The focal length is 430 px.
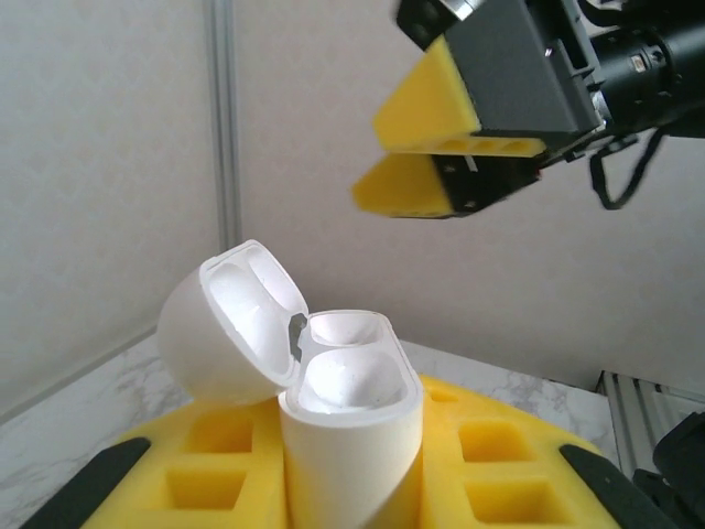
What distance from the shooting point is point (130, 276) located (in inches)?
27.52

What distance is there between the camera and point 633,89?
200 millimetres

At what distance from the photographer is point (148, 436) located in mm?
62

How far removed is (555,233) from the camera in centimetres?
65.6

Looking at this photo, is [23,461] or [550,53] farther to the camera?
[23,461]

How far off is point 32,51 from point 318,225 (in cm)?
48.3

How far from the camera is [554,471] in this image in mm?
54

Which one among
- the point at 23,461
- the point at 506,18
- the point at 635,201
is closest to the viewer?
the point at 506,18

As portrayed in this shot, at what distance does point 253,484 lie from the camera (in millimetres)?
53

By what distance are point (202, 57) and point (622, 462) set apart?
0.871 metres

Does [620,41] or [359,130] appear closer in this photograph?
[620,41]

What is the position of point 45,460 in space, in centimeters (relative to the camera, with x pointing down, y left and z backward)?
(22.1, 34.3, -47.8)

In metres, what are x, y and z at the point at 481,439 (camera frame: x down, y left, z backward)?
(0.027, -0.021, -0.067)

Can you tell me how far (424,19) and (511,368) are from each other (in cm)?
66.7

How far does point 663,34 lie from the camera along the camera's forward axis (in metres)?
0.199

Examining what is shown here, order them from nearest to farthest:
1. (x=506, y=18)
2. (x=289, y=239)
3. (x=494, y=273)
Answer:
(x=506, y=18), (x=494, y=273), (x=289, y=239)

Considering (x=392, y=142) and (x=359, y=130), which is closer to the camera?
(x=392, y=142)

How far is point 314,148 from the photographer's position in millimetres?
772

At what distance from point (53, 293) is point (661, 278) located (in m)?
0.862

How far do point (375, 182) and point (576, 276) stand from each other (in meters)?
0.531

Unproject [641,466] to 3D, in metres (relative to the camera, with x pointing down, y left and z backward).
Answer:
(0.247, -0.355, -0.518)

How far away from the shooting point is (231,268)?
7.2 cm

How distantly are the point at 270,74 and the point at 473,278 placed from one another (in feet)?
1.647
